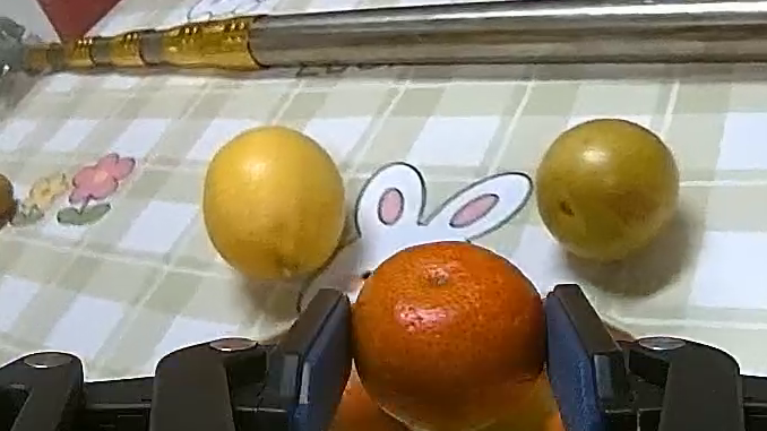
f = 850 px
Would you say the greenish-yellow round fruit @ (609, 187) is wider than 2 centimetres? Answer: Yep
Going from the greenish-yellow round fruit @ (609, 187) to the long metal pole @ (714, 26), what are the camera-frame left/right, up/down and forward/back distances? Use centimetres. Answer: Right: 6.0 centimetres, up: 6.0 centimetres, forward: 7.6 centimetres
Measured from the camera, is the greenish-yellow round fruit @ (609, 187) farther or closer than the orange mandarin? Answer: Farther
